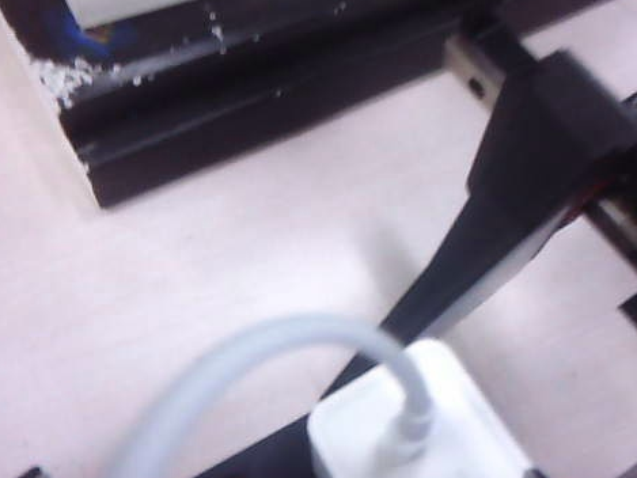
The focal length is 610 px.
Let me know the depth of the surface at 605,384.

Approx. 23.5 centimeters.

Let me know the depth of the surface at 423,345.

Approx. 12.4 centimeters.

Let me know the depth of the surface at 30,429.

Approx. 19.8 centimeters.

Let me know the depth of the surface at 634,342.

Approx. 24.4 centimeters.

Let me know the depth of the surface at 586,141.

Approx. 12.5 centimeters.

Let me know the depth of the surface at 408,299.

Approx. 13.3 centimeters.

